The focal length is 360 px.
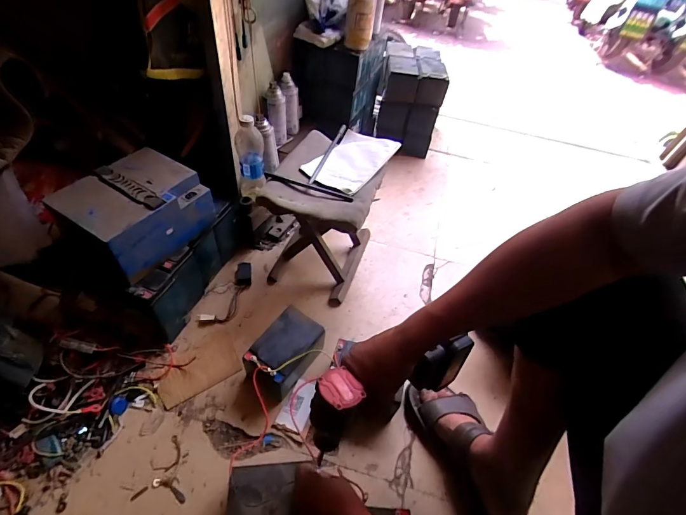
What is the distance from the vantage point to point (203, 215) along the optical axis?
2.570 feet

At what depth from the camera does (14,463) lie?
63.2cm

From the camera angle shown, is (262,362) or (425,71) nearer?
(262,362)

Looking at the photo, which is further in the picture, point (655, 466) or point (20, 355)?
point (20, 355)

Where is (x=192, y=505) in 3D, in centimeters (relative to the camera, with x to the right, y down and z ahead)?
(-26.1, 43.1, 62.5)

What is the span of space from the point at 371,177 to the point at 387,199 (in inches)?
16.61

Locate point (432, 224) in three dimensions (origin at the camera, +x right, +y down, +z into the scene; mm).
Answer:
(297, -110, 1189)

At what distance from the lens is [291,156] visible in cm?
83.0

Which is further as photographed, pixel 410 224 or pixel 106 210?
pixel 410 224

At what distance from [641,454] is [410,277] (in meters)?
0.762

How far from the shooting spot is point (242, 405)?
734mm

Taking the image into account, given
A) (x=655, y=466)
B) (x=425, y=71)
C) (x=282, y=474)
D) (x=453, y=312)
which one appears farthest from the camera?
(x=425, y=71)

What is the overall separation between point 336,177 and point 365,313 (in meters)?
0.352

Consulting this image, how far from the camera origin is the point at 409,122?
1426 millimetres

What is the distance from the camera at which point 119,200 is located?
2.203ft

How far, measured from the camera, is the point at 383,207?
1194 mm

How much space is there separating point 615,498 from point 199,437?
26.16 inches

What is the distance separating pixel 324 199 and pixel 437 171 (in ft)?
2.698

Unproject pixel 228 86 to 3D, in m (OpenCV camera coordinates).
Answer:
(-0.259, -0.386, 0.812)

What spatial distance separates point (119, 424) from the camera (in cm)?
69.2

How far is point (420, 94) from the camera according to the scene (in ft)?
4.386

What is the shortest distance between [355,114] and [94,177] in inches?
31.25

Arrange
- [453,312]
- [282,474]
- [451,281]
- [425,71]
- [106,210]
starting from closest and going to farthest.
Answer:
[453,312]
[282,474]
[106,210]
[451,281]
[425,71]
